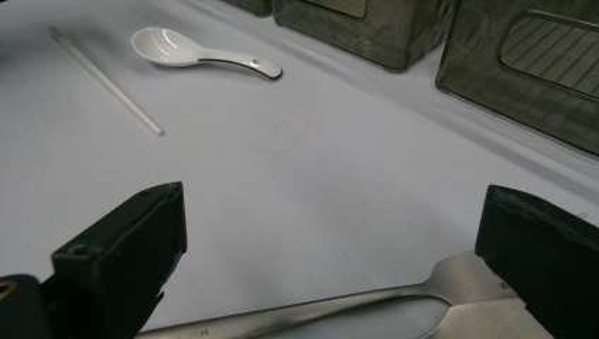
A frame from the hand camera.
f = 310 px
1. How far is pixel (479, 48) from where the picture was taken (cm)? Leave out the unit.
17.9
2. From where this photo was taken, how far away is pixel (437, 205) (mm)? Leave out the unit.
153
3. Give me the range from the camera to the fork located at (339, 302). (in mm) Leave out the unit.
127
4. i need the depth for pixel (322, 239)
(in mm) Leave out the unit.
147
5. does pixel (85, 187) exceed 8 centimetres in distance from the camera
Yes.
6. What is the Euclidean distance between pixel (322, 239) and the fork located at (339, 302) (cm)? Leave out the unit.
3.0
